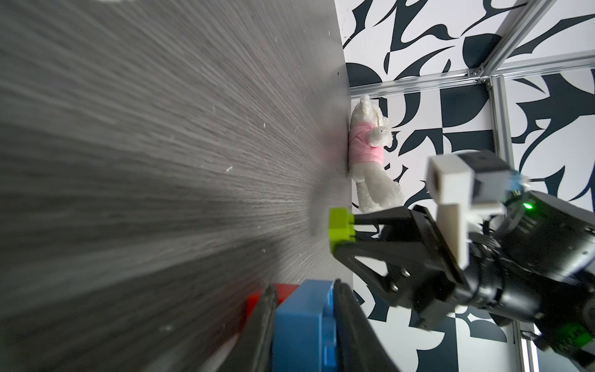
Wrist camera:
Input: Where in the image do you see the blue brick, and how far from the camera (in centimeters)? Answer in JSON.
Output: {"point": [302, 325], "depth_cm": 8}
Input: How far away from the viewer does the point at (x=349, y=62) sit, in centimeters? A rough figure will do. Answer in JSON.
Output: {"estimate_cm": 62}
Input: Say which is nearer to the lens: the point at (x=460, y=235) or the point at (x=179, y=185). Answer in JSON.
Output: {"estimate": "point at (x=179, y=185)"}
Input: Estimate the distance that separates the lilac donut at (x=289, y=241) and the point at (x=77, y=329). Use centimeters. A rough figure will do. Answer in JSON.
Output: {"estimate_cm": null}
